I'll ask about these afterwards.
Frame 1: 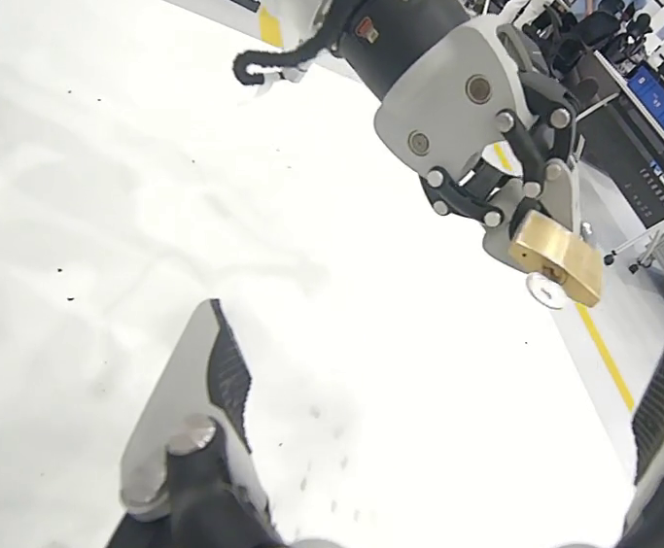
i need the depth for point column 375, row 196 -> About 542 mm from the camera.
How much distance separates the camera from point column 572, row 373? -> 514 mm.
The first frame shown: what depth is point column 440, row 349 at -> Estimated at 441 mm.
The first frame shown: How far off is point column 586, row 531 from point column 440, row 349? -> About 215 mm, straight-line.
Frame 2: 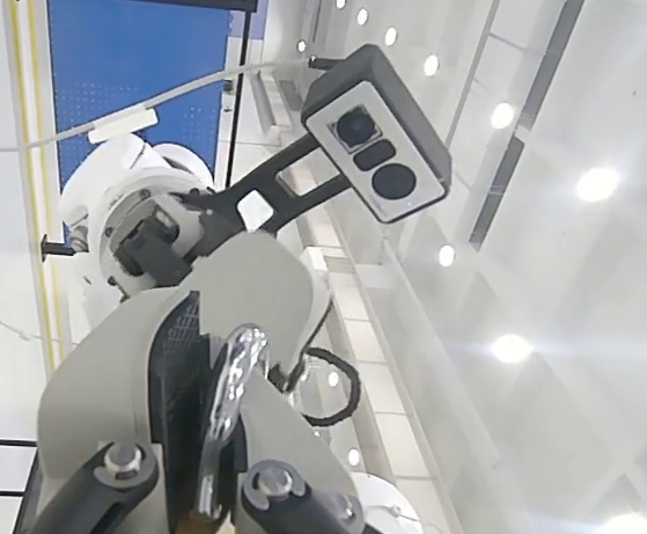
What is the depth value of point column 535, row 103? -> 7425 mm.
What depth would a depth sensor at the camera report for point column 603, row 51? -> Around 6584 mm.
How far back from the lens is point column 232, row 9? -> 2943 mm or so.
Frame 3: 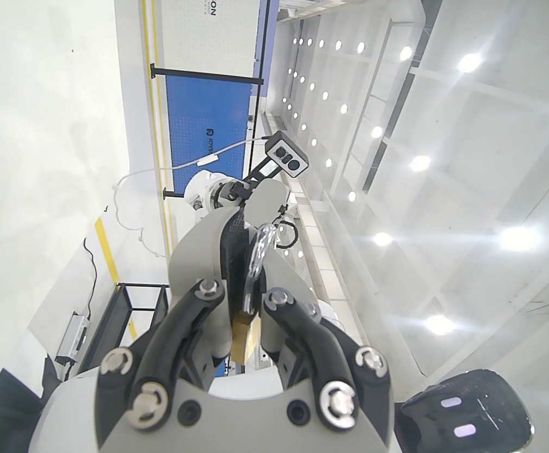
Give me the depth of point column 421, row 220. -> I'd say 6413 mm.
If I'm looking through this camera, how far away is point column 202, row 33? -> It's 2512 mm away.
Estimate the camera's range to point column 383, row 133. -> It's about 7138 mm away.
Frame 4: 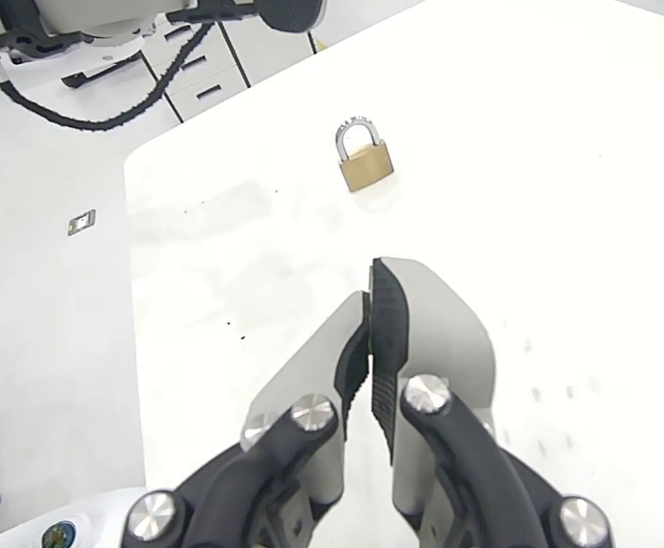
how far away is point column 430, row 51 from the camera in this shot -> Approximately 518 mm.
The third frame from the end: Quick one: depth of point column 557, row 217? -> That's 6918 mm.
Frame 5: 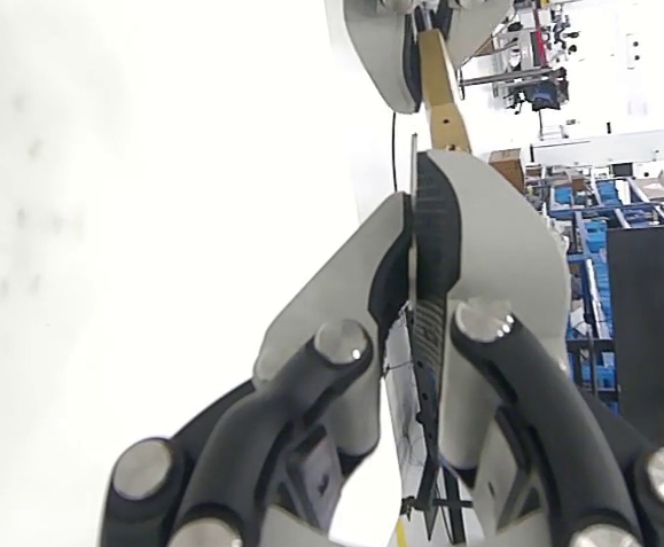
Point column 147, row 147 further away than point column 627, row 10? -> no
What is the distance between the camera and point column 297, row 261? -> 464 mm or so.
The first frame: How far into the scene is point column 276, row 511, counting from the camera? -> I'd estimate 294 mm.
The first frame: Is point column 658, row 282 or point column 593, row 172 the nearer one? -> Point column 658, row 282 is closer to the camera.
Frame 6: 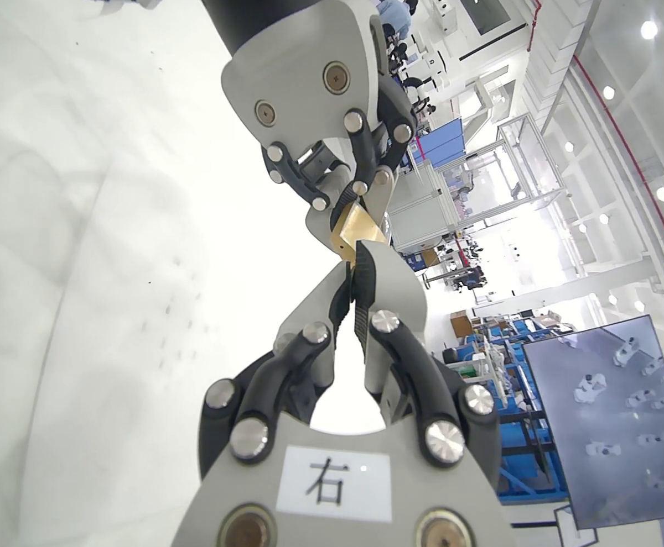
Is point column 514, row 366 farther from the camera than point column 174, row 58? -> yes
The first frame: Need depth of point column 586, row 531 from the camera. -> 381 mm from the camera.
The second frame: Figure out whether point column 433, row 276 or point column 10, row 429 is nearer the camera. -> I'd say point column 10, row 429.
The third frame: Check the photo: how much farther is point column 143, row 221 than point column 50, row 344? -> Estimated 1498 mm.
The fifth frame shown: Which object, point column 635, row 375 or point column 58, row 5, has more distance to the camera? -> My answer is point column 635, row 375.
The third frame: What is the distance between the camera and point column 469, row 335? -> I'd say 5193 mm.
